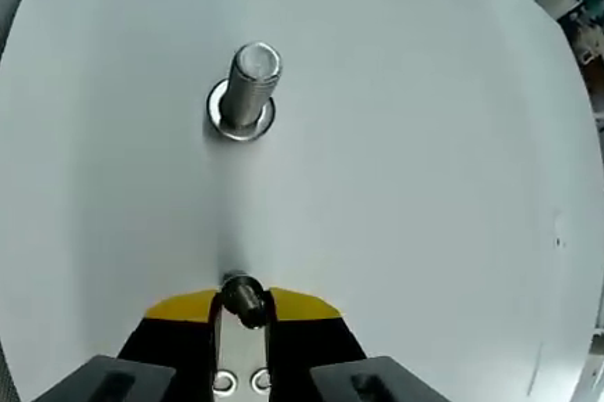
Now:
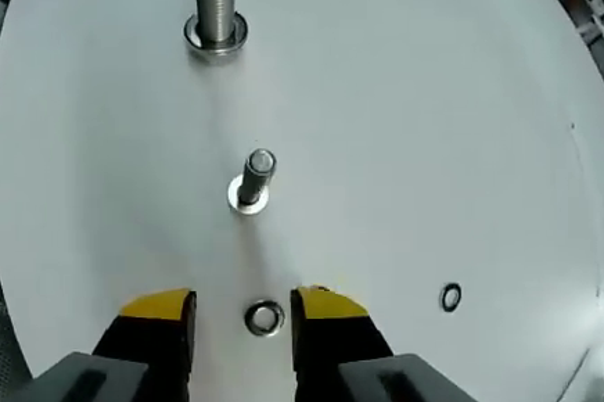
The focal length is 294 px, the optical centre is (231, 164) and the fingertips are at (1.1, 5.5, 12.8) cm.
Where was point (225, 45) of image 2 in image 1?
[246, 131]
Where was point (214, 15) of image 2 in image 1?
[242, 107]
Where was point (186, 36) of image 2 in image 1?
[207, 105]
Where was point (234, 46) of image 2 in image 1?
[256, 134]
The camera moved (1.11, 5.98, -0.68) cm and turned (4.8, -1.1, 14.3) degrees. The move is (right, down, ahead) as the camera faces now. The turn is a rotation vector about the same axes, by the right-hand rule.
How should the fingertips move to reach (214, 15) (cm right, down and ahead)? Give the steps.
In image 1: (242, 107)
Lens distortion: too large to triangulate
Estimated depth ≈ 13.5 cm
Right of the camera ≈ -0.9 cm
Down from the camera ≈ -7.5 cm
Offset = (right, down, depth) − fingertips = (-0.9, -7.5, 13.5) − (1.1, 5.5, 12.8) = (-2.0, -13.0, 0.7) cm
Between the fingers? no
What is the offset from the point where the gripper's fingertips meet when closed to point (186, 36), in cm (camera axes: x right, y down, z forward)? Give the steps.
In image 1: (207, 105)
Lens distortion: too large to triangulate
Estimated depth ≈ 15.4 cm
Right of the camera ≈ -2.6 cm
Down from the camera ≈ -7.2 cm
Offset = (right, down, depth) − fingertips = (-2.6, -7.2, 15.4) − (1.1, 5.5, 12.8) = (-3.7, -12.7, 2.6) cm
Between the fingers? no
